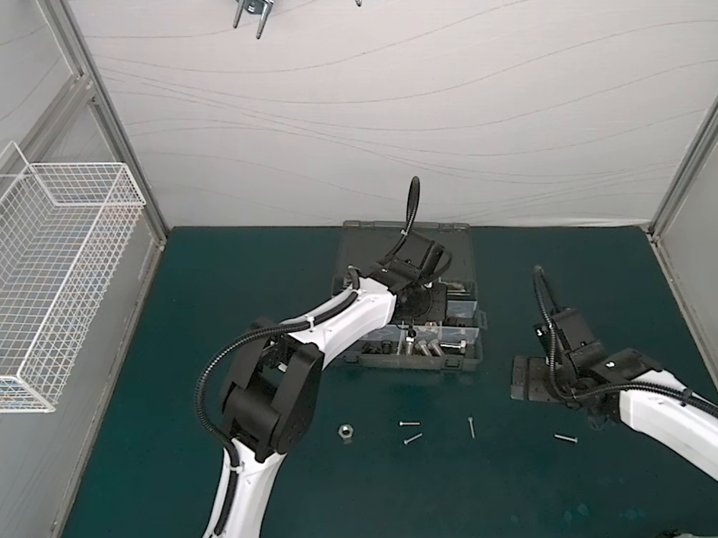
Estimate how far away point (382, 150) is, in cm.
111.8
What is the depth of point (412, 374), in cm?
101.7
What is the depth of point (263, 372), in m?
0.61
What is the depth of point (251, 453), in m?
0.58
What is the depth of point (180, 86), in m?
0.99
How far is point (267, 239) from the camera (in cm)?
124.2
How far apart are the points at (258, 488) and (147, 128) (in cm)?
78.8
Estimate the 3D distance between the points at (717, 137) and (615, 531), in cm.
79.0
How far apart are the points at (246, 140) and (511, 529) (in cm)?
88.1
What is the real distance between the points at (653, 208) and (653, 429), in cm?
83.3
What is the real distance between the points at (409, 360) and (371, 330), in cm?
34.3
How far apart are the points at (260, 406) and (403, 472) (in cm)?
41.5
